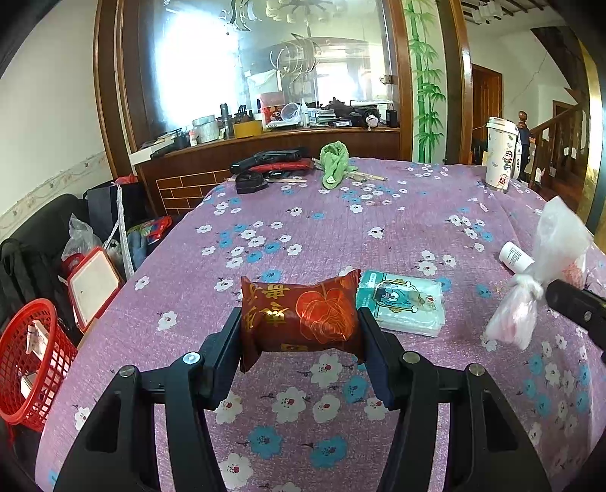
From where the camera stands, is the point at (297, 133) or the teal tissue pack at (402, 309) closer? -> The teal tissue pack at (402, 309)
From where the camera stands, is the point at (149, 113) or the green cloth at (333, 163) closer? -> The green cloth at (333, 163)
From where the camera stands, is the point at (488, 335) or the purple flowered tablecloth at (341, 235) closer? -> The point at (488, 335)
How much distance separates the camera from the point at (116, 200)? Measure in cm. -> Around 78.0cm
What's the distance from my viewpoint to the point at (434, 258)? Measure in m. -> Around 0.245m
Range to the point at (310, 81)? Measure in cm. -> Around 74.8cm
